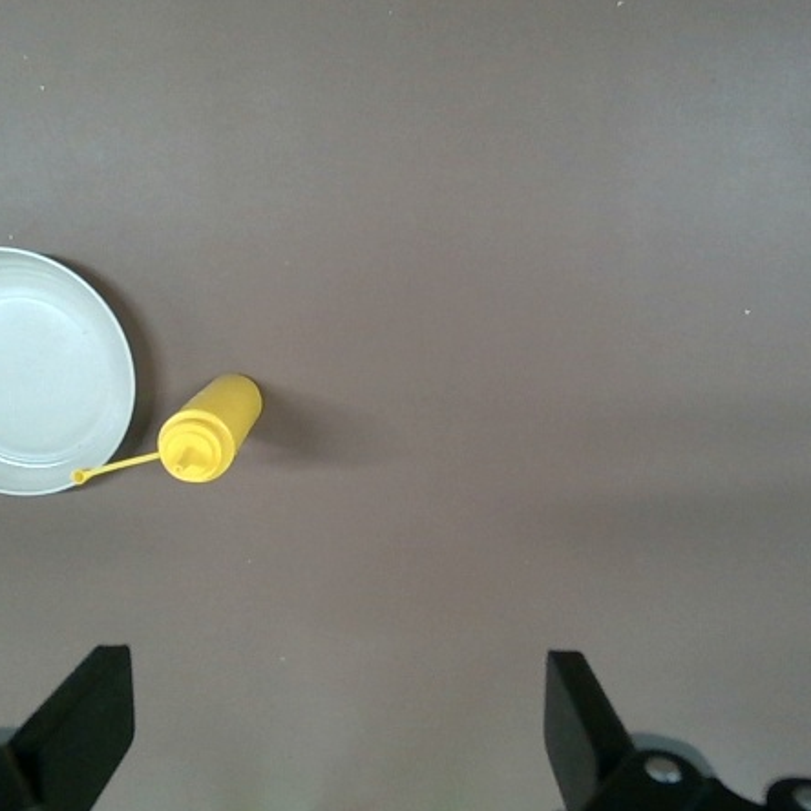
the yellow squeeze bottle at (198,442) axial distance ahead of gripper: 270 millimeters
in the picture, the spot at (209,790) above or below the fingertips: Below
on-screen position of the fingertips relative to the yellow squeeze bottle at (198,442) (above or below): Below
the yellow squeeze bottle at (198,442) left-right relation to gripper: Left
